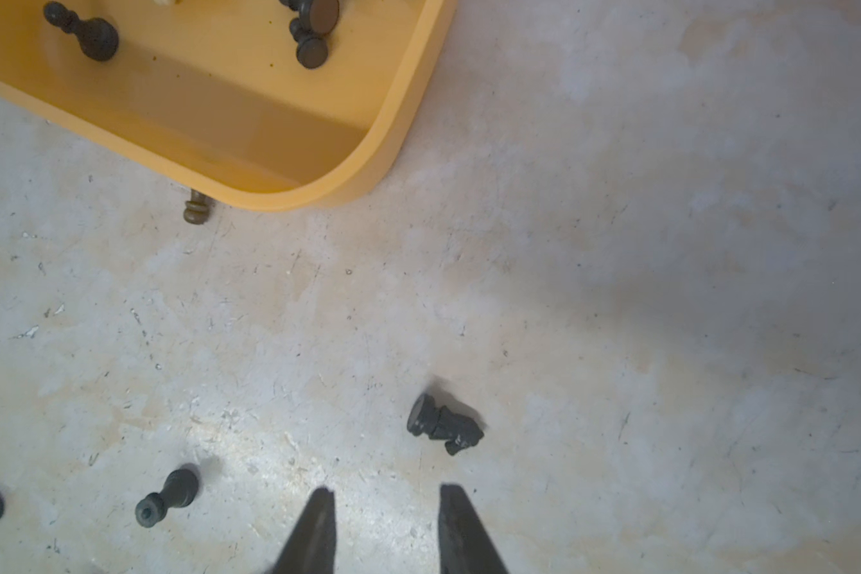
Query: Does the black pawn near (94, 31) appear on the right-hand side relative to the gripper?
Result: no
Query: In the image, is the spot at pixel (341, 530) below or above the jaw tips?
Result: below
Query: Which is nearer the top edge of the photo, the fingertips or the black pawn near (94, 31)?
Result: the black pawn near (94, 31)
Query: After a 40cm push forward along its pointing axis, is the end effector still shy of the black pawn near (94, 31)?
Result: no
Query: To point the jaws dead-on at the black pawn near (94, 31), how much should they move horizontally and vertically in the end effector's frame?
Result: 15.8cm left / 8.0cm up
